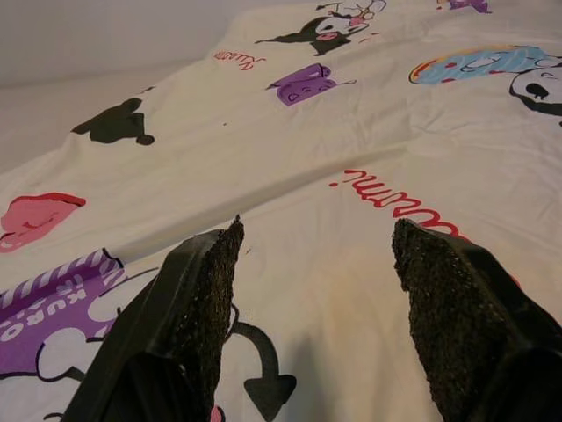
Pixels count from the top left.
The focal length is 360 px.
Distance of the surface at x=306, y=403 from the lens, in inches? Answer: 5.7
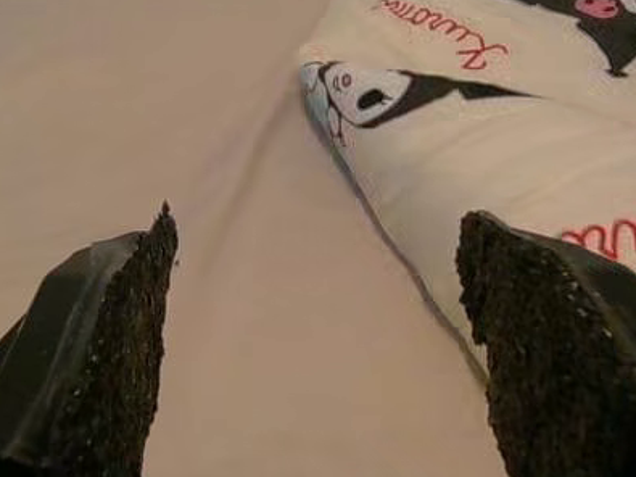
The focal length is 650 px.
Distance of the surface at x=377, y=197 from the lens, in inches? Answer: 20.1
